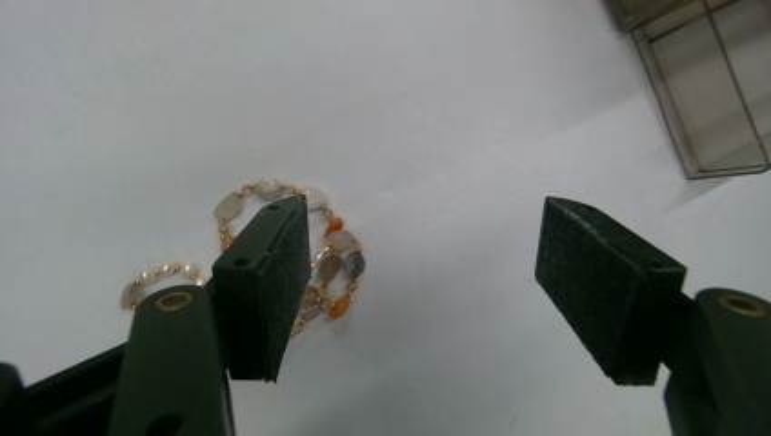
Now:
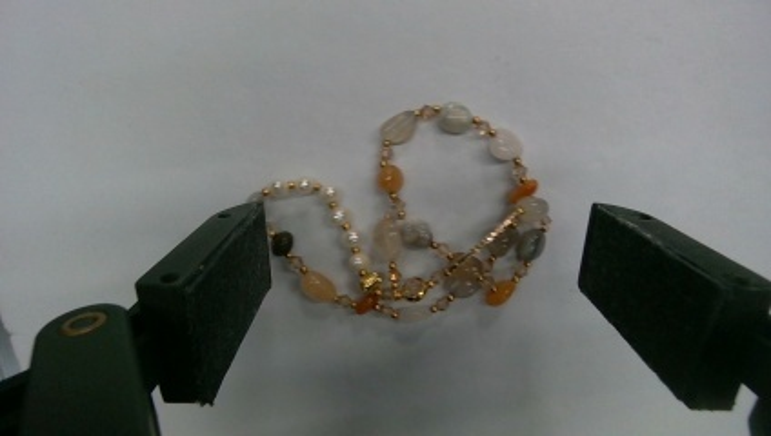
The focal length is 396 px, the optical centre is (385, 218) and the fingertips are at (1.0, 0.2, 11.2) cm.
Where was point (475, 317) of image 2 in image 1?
[329, 330]
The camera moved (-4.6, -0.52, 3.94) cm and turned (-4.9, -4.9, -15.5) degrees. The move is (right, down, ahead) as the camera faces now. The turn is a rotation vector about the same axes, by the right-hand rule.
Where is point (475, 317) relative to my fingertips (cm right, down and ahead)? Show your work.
In image 1: (329, 330)
Lens distortion: small
Corrected for the turn = (329, 330) rotated by (4.9, 4.9, 15.5) degrees = (341, 280)
Disparity in x = 341 - 475 = -134 px
Pixels from centre = 341 - 385 = -44 px
Depth = (focal length · move right - pixels from centre · move ahead) / disparity = (396 · (-4.6) - (-44) · 3.94) / (-134) = (-1821.6 - (-173.36)) / (-134) = -1648.24 / (-134) = 12.3 cm
Right of the camera = (x - centre x) · depth / focal length = (475 - 385) · 12.3 / 396 = 2.8 cm
Down from the camera = (y - centre y) · depth / focal length = (317 - 218) · 12.3 / 396 = 3.1 cm
Offset = (right, down, depth) - fingertips = (2.8, 3.1, 12.3) - (1.0, 0.2, 11.2) = (1.8, 2.9, 1.1) cm
If I closed now, would that point be between the fingertips? no
